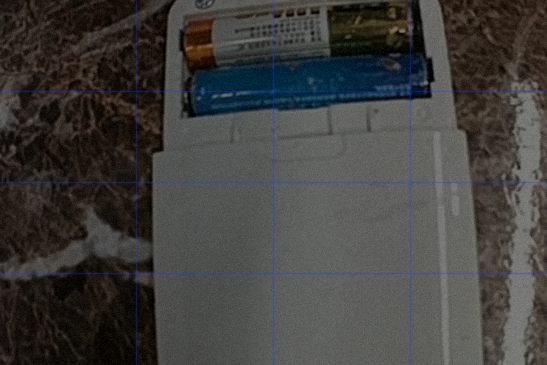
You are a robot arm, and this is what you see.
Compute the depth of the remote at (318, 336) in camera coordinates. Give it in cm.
8.4 cm.
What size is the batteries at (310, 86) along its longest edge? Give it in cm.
4.3 cm.
